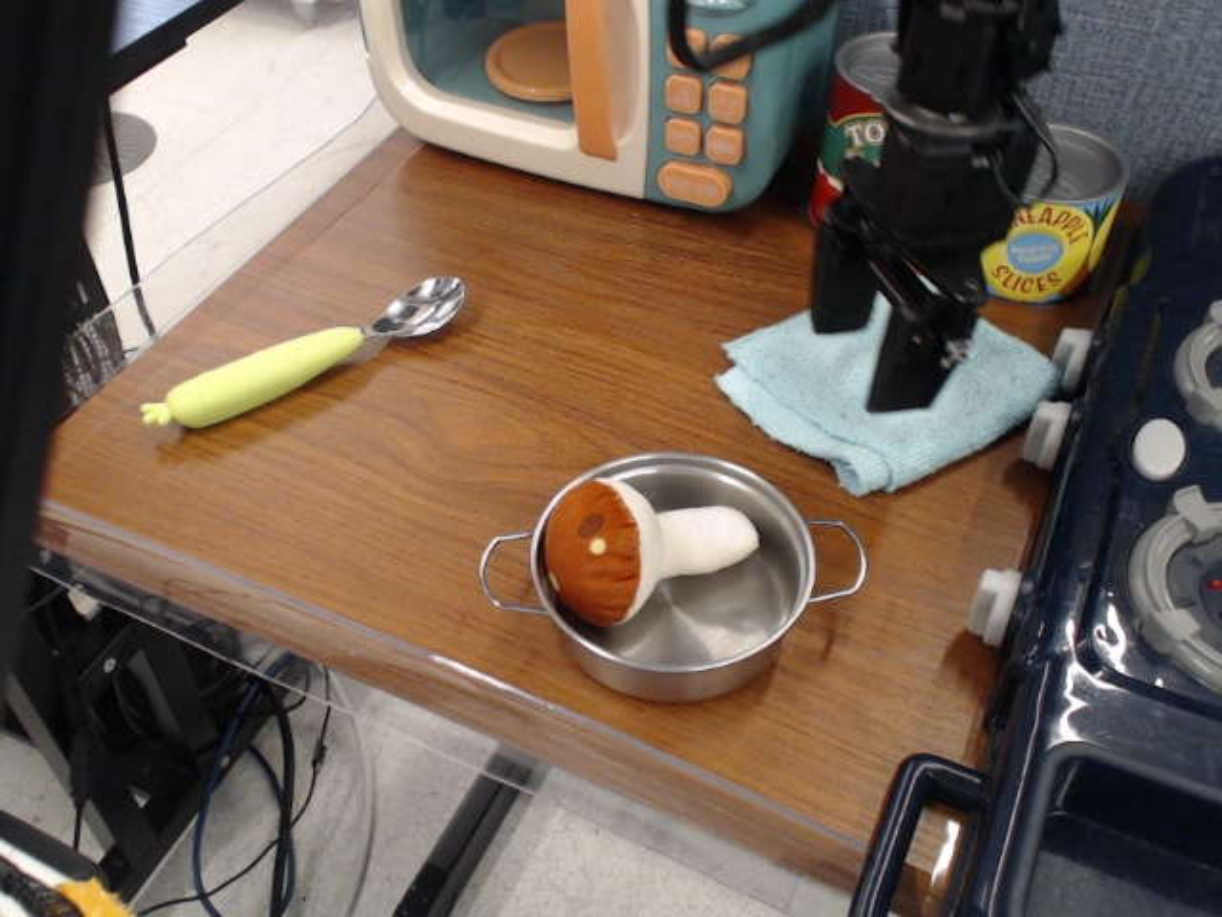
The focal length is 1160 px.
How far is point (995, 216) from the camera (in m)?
0.418
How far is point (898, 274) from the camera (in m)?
0.430
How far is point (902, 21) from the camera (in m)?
0.388
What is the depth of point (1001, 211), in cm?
41.7
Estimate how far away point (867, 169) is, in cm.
45.4
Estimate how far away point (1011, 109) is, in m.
0.399
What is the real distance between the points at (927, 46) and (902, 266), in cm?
8.3
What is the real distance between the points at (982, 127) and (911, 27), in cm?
4.0
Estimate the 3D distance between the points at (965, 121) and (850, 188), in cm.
8.2
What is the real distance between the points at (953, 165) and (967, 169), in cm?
0.6
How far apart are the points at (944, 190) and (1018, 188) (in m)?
0.030
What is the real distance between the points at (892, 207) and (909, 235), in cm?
1.2
